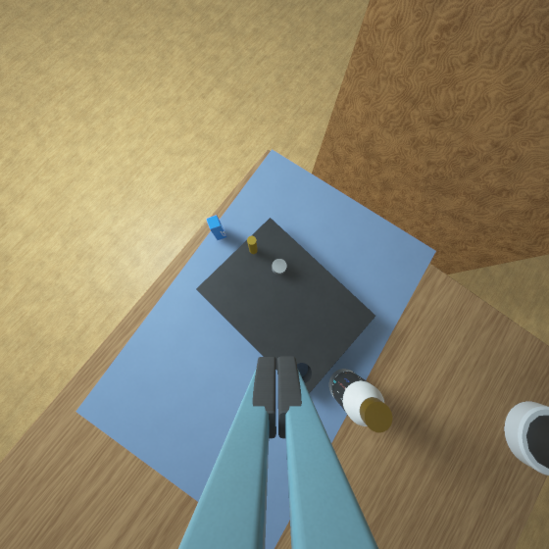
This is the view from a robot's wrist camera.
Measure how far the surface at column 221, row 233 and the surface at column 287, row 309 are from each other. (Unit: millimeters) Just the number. 152
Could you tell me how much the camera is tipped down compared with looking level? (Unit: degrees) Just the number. 81
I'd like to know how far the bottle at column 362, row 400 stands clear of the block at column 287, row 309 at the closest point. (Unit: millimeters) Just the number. 18
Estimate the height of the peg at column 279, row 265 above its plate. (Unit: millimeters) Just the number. 16
